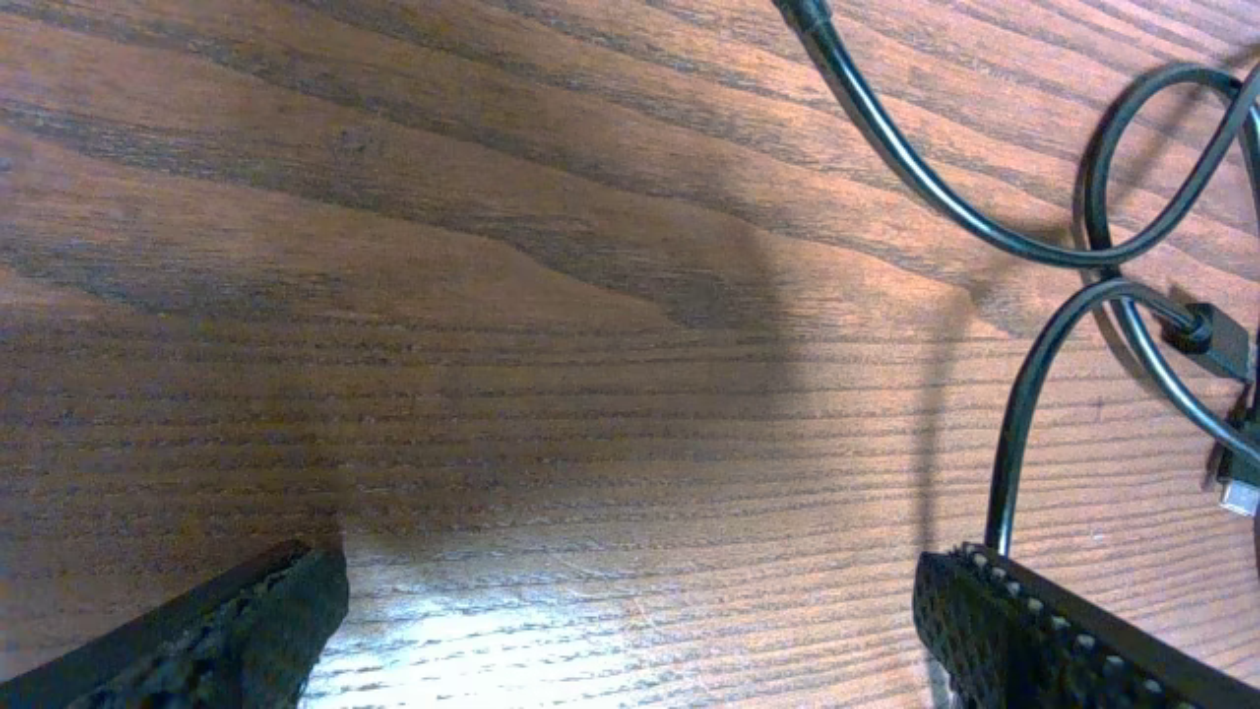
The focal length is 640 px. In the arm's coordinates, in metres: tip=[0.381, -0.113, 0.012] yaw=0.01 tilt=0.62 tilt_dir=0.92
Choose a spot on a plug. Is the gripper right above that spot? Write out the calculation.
Plug: pixel (1217, 347)
Going straight down, the gripper lands at: (582, 544)
Gap right in the image ≈ 0.181 m
Gap up in the image ≈ 0.040 m
Image right, in the arm's axes = (cos(yaw), sin(yaw)) = (cos(0.01), sin(0.01)) = (1.000, 0.010)
Image up, in the arm's axes = (-sin(yaw), cos(yaw)) = (-0.010, 1.000)
Move = gap right × image right + gap up × image up = 0.181 × (1.000, 0.010) + 0.040 × (-0.010, 1.000) = (0.181, 0.042) m
Target = tip + move = (0.381, -0.113) + (0.181, 0.042) = (0.562, -0.071) m
Length of the move = √(0.181² + 0.042²) = 0.186 m
Lined up (within 0.02 m)? 0.186 ≥ 0.02, so no
